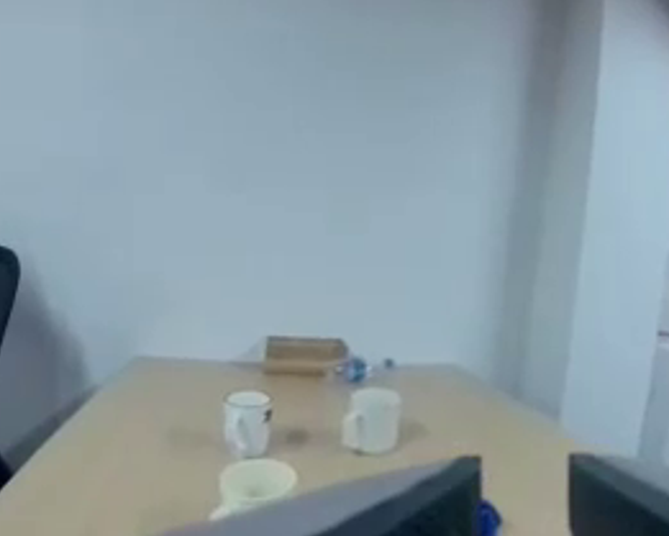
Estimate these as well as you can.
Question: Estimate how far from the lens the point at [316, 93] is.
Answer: 118 centimeters

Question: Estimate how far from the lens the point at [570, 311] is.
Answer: 112 centimeters

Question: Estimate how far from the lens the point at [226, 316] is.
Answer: 118 centimeters

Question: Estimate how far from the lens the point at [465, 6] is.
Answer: 123 centimeters

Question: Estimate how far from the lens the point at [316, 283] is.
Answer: 121 centimeters

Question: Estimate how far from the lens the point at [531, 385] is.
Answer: 126 centimeters

